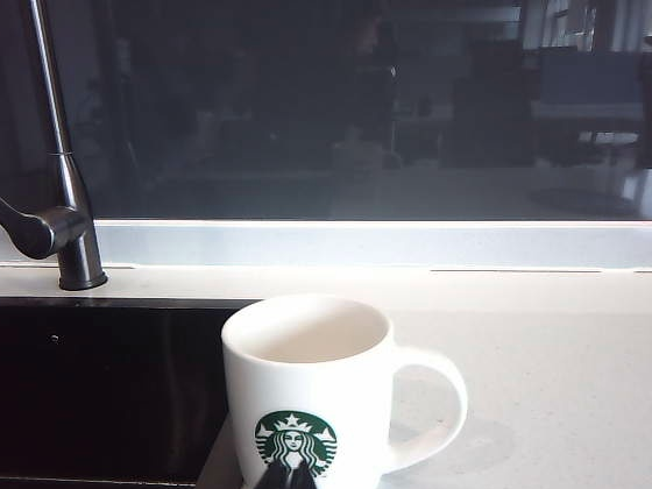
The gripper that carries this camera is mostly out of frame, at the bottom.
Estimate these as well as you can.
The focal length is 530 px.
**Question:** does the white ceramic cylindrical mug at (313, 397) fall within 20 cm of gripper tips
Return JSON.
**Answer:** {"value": true}

